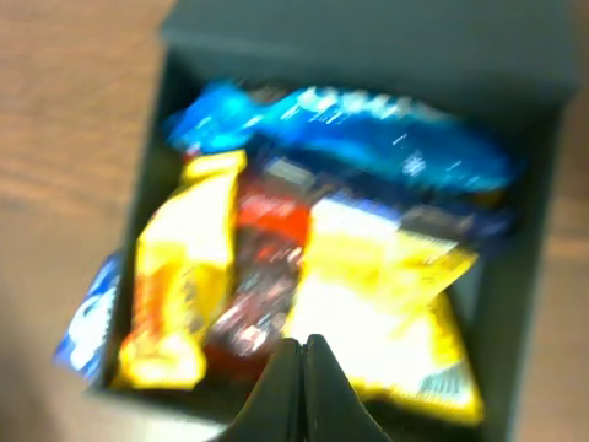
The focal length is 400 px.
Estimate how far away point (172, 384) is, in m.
0.208
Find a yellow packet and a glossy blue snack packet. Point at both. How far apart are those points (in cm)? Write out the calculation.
Yellow packet: pixel (185, 240), depth ≈ 19.6 cm
Glossy blue snack packet: pixel (398, 140), depth ≈ 20.4 cm
Offset in the image plane ≈ 11.8 cm
Depth offset = 20.4 - 19.6 = 0.8 cm
Distance = sqrt(offset in the image plane^2 + depth offset^2) = sqrt(11.8^2 + 0.8^2) = 11.8 cm
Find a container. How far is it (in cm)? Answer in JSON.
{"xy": [474, 55], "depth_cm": 18.0}
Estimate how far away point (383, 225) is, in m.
0.199
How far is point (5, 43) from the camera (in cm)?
30.0
